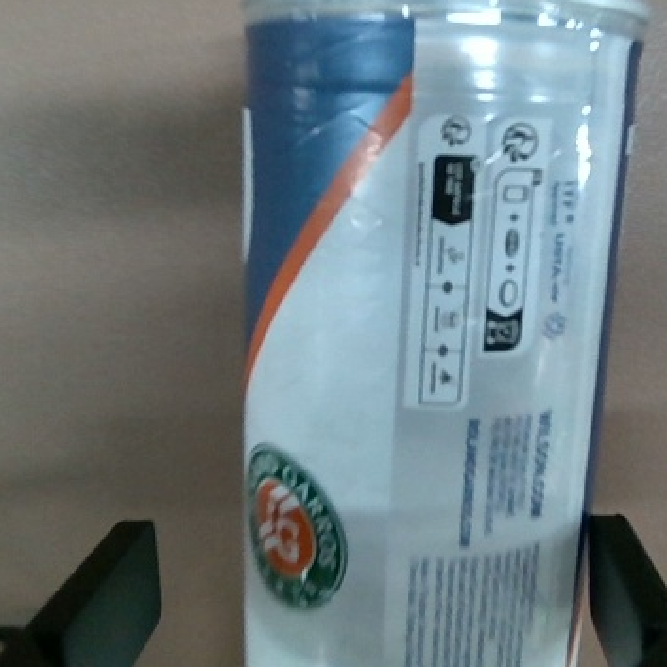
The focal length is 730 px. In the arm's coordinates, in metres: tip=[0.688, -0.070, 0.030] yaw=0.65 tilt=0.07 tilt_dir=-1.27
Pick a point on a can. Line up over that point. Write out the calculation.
Can: at (427, 337)
Spot straight below the gripper: (374, 529)
Gap right in the picture ≈ 0.013 m
Gap up in the picture ≈ 0.055 m
Picture right, in the arm's axes = (cos(yaw), sin(yaw)) = (cos(0.65), sin(0.65)) = (0.796, 0.605)
Picture up, in the arm's axes = (-sin(yaw), cos(yaw)) = (-0.605, 0.796)
Move = gap right × picture right + gap up × picture up = 0.013 × (0.796, 0.605) + 0.055 × (-0.605, 0.796) = (-0.023, 0.052) m
Goal = tip + move = (0.688, -0.070) + (-0.023, 0.052) = (0.665, -0.018) m
Distance to move = √((-0.023)² + 0.052²) = 0.057 m
Lined up before moving (within 0.02 m)? 0.057 ≥ 0.02, so no
